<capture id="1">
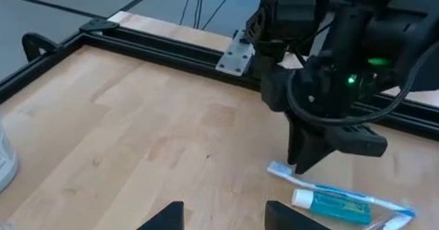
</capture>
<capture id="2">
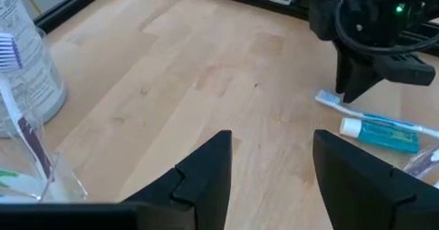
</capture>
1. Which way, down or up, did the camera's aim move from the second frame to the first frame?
Up
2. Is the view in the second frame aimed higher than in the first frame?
No
